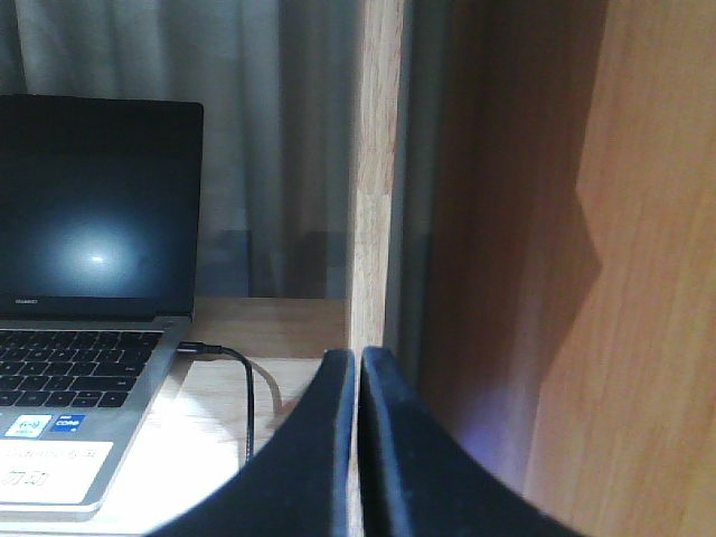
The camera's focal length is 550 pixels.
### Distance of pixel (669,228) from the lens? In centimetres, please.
The range from the camera to pixel (669,228) is 28.3 centimetres.

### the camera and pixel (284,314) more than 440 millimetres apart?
Yes.

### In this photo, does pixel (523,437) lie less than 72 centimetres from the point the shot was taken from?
Yes.

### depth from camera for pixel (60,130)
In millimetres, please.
From the viewpoint of this photo, pixel (60,130) is 546 millimetres away.

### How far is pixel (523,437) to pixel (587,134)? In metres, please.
The segment joining pixel (523,437) and pixel (587,134) has a length of 0.258 metres.

